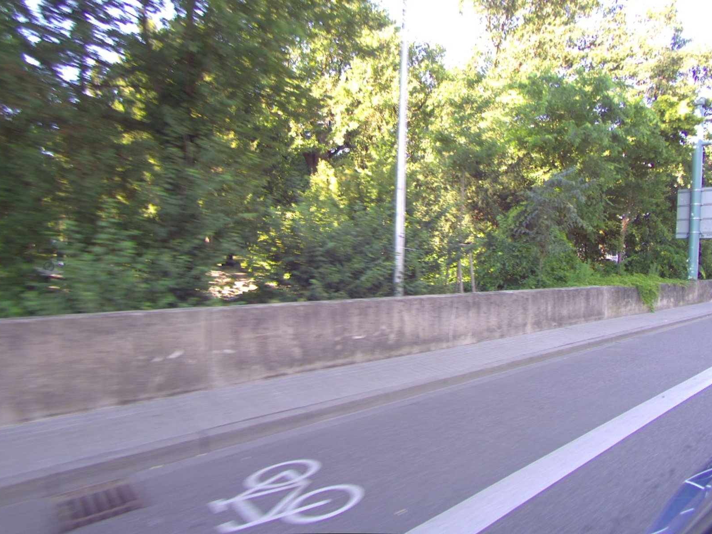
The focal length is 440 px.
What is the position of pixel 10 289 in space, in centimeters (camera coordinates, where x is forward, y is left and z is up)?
(433, 345, -21)

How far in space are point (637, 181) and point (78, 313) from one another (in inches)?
681

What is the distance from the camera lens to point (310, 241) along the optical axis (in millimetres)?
6975

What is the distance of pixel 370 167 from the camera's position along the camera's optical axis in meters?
10.2

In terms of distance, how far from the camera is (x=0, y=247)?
431 cm

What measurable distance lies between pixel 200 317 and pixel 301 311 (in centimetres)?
119

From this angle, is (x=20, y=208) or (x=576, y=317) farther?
(x=576, y=317)

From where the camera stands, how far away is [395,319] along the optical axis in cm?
617

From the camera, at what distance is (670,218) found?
744 inches

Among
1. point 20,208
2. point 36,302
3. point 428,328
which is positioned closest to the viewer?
point 36,302

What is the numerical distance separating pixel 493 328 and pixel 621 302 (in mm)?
5526

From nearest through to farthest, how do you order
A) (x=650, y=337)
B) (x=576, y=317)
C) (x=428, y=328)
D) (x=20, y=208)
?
(x=20, y=208), (x=428, y=328), (x=650, y=337), (x=576, y=317)

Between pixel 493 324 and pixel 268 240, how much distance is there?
13.6ft

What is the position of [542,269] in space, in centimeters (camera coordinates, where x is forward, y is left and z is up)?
(1195, -498, -6)

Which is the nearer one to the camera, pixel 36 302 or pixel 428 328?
pixel 36 302

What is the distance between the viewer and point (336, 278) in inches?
243

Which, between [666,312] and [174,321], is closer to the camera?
[174,321]

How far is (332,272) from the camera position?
6491 mm

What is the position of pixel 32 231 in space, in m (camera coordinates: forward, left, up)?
(4.45, 3.33, 0.35)

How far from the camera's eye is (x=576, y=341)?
25.3 ft

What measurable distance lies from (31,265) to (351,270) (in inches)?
169

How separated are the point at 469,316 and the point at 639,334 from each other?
440 centimetres

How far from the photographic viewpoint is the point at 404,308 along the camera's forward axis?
6.29 metres
